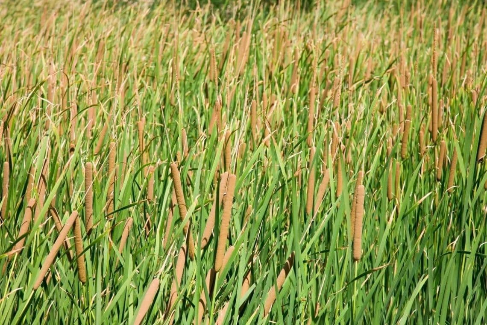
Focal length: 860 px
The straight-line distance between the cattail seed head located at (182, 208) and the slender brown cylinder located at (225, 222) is 0.17 metres.
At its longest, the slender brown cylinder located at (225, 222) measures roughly 0.17 metres.
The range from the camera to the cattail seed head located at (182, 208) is 1.62 metres.
